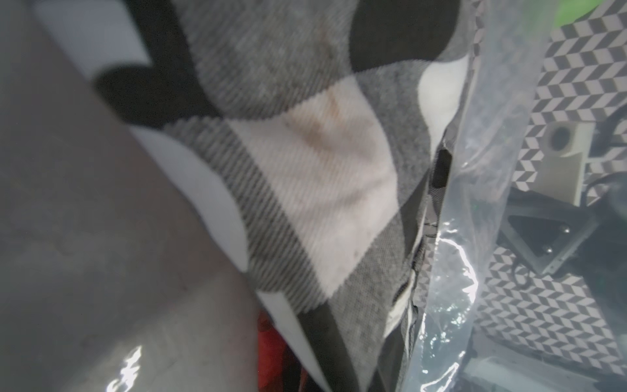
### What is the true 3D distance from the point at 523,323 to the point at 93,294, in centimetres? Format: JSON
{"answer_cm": 77.9}

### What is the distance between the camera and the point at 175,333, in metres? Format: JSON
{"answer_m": 0.099}

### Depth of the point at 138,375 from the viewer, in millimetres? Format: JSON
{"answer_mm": 86}

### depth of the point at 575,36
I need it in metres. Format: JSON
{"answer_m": 0.428}

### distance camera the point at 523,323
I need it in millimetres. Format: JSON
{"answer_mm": 534}

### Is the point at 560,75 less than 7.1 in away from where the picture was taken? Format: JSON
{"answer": false}

